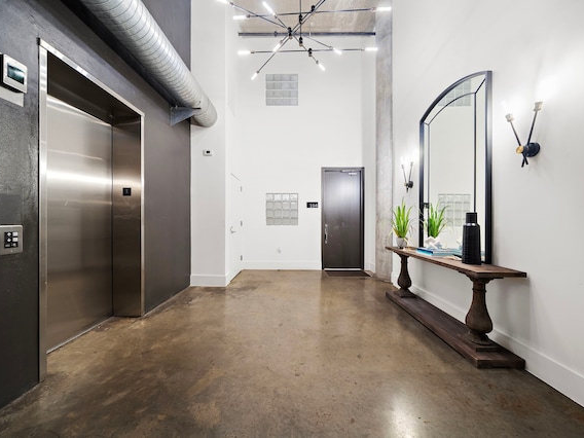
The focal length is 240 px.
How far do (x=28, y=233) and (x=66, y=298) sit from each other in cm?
97

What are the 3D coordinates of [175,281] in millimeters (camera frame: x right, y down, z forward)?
(-1699, 905, 3483)

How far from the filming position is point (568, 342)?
155cm

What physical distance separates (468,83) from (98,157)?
390 centimetres

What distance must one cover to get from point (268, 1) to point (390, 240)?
5.14 m

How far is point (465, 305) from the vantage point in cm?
247

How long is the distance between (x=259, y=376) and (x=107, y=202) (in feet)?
7.94

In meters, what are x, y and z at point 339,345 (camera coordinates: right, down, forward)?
(0.43, 1.14, 2.16)

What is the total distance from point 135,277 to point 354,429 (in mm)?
2583

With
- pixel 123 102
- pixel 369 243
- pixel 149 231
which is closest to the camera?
pixel 123 102

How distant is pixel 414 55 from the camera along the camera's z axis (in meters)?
3.38

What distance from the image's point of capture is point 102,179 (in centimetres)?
256

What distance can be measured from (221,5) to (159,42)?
2.48 m

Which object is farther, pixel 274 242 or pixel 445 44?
pixel 274 242

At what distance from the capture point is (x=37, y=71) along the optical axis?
5.08 feet

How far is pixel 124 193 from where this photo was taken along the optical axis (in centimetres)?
270

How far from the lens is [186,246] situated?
3.84m

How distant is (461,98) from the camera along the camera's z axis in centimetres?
256

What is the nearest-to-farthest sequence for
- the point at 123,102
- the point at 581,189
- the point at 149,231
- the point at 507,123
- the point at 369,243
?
the point at 581,189 → the point at 507,123 → the point at 123,102 → the point at 149,231 → the point at 369,243

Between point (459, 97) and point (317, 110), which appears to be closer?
point (459, 97)

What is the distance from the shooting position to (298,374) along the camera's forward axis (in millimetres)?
1743

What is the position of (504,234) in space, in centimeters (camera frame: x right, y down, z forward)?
(179, 13, 203)

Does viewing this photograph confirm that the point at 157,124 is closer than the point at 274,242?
Yes
